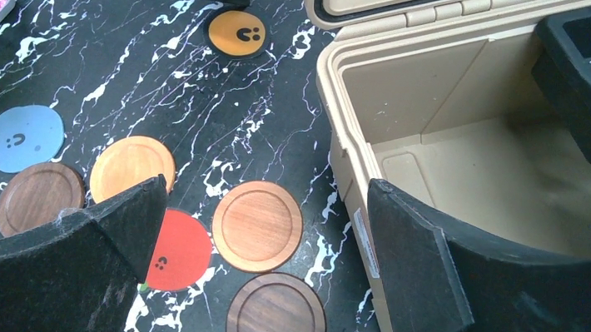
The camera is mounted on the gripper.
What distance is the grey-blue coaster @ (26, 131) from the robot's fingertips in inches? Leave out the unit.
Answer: 15.2
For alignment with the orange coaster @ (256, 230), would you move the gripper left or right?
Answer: left
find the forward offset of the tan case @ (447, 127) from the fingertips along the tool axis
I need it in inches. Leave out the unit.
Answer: 6.7
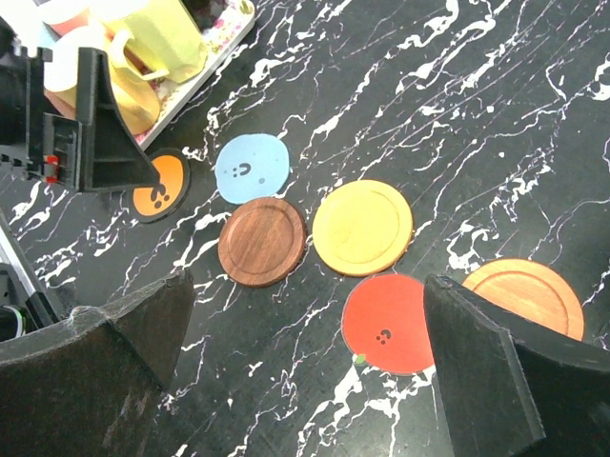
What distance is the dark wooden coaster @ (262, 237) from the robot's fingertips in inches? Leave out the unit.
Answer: 9.8
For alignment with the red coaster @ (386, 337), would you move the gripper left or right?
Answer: right
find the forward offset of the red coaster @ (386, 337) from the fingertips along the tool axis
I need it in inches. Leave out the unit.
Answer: 2.6
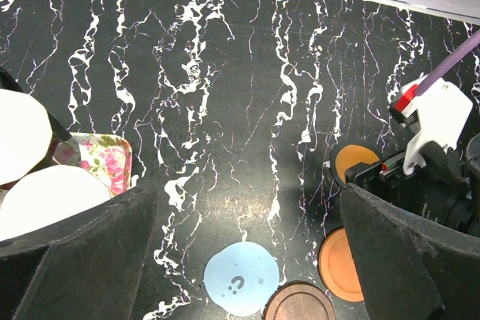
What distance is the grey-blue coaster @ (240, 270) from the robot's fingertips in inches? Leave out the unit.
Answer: 9.9
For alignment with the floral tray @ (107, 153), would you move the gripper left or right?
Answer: left
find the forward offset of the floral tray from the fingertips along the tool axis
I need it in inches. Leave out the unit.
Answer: 6.1
